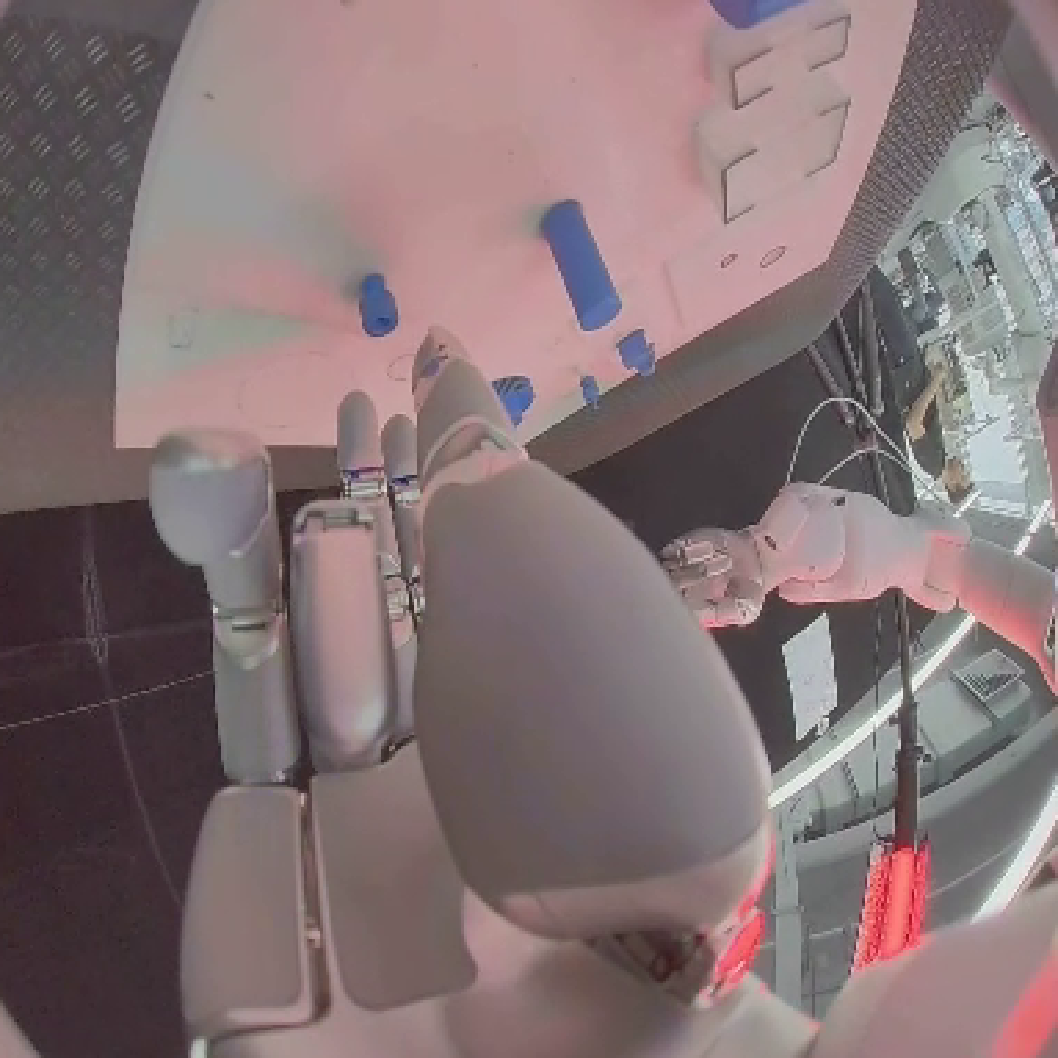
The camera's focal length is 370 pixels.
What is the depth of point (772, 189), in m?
0.122
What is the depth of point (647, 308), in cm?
23.2
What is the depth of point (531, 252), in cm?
15.2
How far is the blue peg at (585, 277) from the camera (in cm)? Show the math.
Physical span ≈ 4.1 cm
Edge pixels: (555, 206), (604, 323)
Apparent span = √((604 - 555)² + (323 - 206)²) = 127 px
Distance = focal length · physical span / apparent span = 370 · 4.1 / 127 = 11.9 cm
